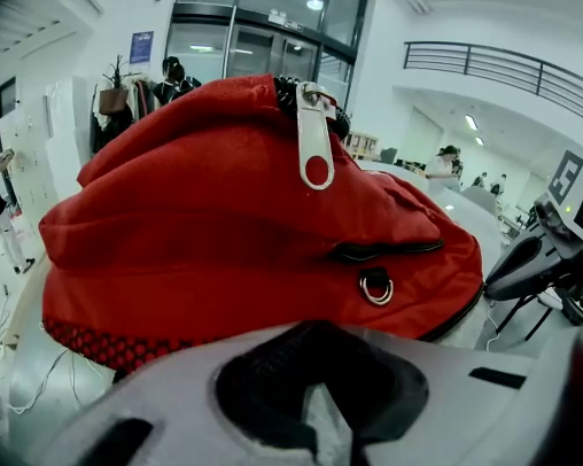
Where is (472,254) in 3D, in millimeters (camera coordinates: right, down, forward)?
(235, 27, 155)

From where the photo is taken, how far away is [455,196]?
0.561 metres

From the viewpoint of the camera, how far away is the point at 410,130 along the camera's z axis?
401.7 cm

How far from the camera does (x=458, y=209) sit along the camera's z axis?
0.415 m

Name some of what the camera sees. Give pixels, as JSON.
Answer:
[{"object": "D-ring", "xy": [375, 285]}]

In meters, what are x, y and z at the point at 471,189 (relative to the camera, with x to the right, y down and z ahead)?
(1.350, -0.345, 0.894)

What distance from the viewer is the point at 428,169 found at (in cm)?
199.0

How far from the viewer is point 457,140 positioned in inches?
154.48

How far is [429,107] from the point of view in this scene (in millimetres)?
3289

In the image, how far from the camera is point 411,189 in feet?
0.943

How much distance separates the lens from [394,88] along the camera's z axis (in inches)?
119.60
